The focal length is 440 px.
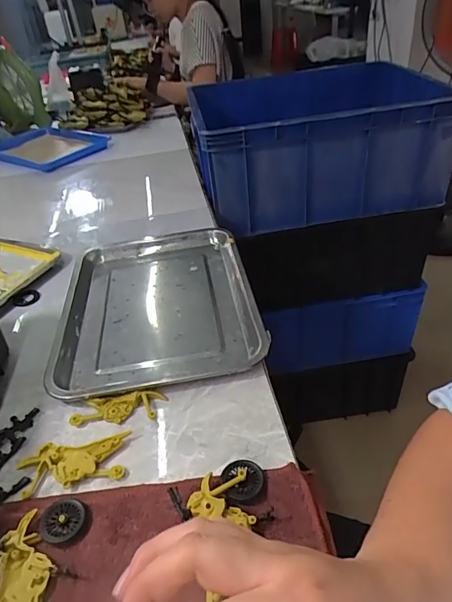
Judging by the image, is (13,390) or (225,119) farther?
(225,119)

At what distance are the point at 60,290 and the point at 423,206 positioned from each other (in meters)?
0.785

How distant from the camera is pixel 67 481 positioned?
408mm

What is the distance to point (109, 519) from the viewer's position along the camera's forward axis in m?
0.372

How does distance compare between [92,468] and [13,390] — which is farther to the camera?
[13,390]

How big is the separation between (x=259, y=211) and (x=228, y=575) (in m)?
0.821

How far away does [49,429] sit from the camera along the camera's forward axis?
473 mm

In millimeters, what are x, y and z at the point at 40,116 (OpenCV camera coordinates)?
(-699, -694, 1650)

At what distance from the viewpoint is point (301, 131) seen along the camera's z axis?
0.838m

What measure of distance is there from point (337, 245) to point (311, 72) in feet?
1.571

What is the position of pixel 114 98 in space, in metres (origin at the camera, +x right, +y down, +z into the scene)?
(-0.383, -0.699, 1.509)

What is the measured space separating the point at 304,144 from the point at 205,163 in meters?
0.200

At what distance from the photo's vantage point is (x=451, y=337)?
5.598ft

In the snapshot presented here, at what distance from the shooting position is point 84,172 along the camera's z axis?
46.08 inches

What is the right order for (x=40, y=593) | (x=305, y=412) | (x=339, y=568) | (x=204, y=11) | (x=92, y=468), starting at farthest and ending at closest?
1. (x=204, y=11)
2. (x=305, y=412)
3. (x=92, y=468)
4. (x=40, y=593)
5. (x=339, y=568)

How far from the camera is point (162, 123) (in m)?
1.522

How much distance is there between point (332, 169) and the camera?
908 mm

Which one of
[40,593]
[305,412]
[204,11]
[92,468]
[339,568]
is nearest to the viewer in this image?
[339,568]

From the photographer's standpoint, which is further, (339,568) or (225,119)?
(225,119)

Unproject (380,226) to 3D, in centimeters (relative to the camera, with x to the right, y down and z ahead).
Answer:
(45.5, -21.9, 129.1)

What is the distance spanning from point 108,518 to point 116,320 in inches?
11.67

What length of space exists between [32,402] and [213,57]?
5.327 feet

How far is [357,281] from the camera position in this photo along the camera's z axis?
143.5 cm
